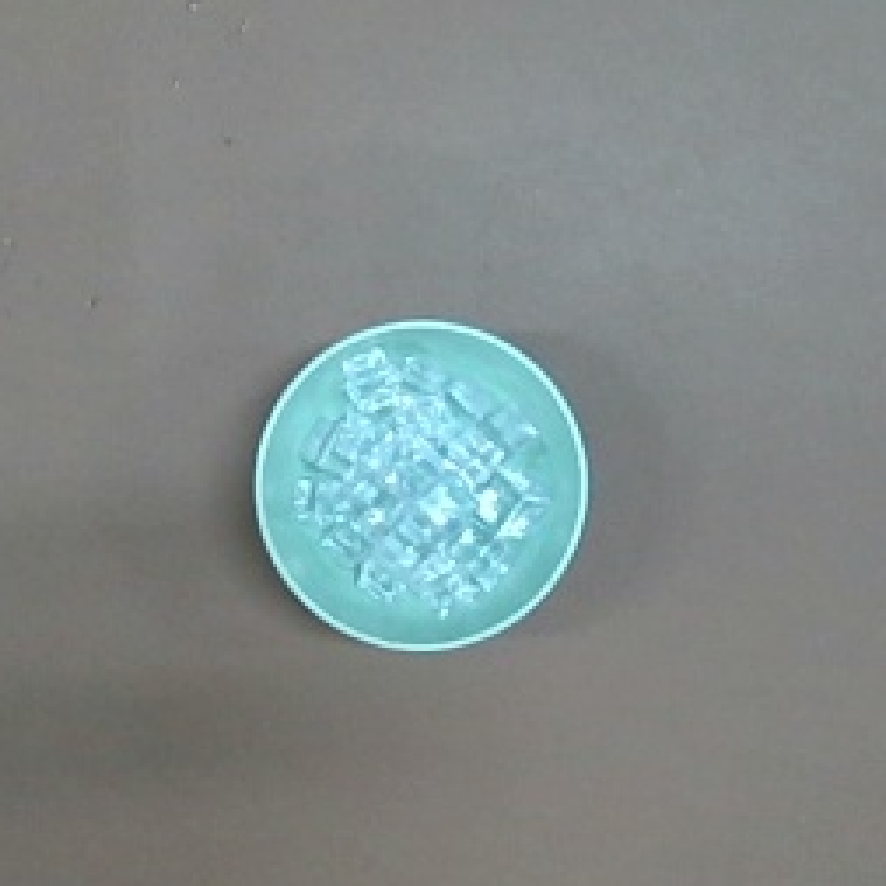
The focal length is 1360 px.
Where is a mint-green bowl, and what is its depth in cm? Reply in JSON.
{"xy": [467, 355], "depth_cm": 55.9}
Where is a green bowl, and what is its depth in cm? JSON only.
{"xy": [460, 583], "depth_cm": 57.9}
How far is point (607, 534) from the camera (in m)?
0.603
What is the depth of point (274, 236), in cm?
58.7
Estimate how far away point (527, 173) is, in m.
0.583
